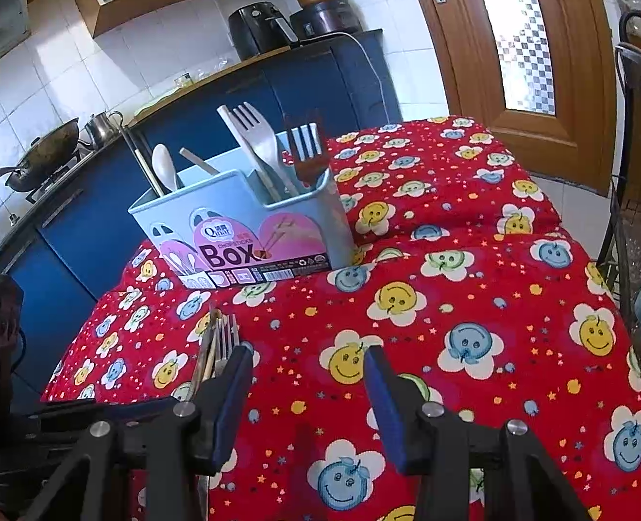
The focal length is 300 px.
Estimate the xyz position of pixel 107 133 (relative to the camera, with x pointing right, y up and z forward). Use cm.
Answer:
(-80.6, 50.4, 85.0)

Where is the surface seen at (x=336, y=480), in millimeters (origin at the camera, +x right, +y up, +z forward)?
(10, -110, 120)

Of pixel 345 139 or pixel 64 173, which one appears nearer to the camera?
pixel 345 139

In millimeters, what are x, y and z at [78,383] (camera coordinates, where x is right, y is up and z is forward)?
(-284, -141, 242)

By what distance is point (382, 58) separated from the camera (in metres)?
1.258

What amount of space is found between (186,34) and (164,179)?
1.309 m

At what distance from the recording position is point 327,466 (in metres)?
0.128

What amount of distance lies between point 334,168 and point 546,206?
271 millimetres

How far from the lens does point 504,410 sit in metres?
0.117

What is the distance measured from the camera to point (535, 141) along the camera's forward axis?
1.038 m

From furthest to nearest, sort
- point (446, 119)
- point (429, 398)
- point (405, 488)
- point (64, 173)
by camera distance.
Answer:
point (64, 173)
point (446, 119)
point (429, 398)
point (405, 488)

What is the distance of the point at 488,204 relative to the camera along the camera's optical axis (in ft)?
0.794

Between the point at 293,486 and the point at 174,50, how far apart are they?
1540mm

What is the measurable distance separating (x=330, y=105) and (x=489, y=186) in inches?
40.60

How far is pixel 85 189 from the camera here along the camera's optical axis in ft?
1.888

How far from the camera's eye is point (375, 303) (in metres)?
0.202

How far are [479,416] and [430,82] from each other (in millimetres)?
1553

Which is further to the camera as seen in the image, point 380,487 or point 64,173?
point 64,173

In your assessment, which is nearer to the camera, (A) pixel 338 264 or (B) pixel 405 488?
(B) pixel 405 488

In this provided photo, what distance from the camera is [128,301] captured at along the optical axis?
0.328 metres

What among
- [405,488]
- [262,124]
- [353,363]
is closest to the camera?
[405,488]

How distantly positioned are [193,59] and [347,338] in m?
1.467

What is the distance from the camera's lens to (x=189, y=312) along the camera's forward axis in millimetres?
267
